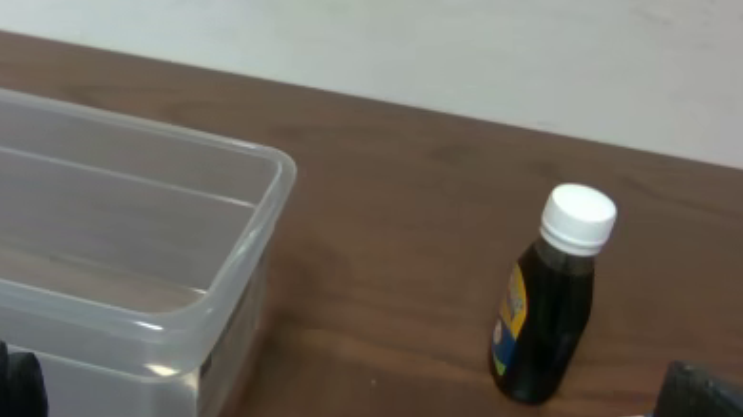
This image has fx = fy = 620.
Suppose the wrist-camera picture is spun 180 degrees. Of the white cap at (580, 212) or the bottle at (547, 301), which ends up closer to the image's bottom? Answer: The white cap.
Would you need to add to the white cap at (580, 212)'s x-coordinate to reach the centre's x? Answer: No.
